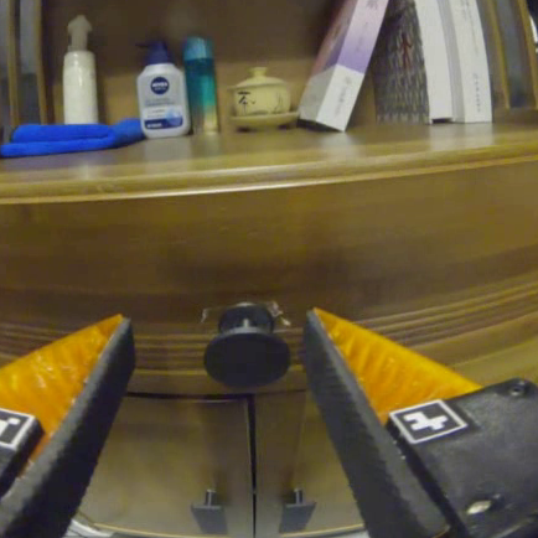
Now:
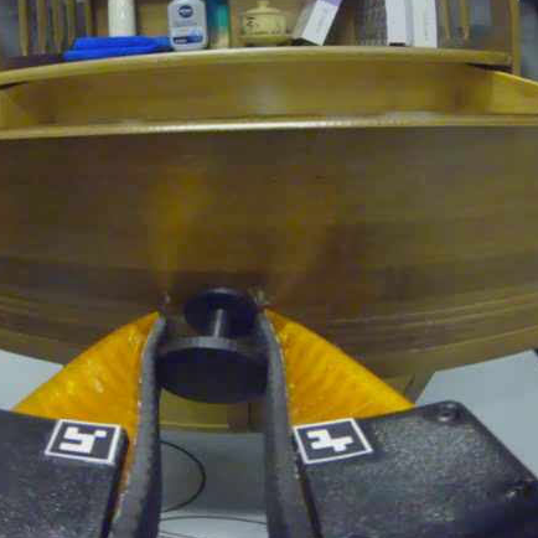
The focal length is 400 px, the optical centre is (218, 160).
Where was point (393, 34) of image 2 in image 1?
[436, 106]
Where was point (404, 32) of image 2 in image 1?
[450, 103]
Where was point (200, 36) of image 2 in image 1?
[179, 118]
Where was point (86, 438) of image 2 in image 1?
on the gripper
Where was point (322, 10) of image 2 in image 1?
[343, 79]
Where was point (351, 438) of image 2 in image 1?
on the gripper
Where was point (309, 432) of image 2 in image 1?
on the gripper
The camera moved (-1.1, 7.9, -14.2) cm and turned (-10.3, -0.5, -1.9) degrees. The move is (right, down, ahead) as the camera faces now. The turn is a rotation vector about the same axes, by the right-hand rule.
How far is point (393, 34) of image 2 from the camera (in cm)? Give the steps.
Match in image 1: (436, 106)
Lens distortion: too large to triangulate
Depth by eye ≈ 47.6 cm
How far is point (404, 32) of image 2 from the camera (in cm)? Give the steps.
Match in image 1: (450, 103)
Lens distortion: too large to triangulate
Depth by eye ≈ 47.2 cm
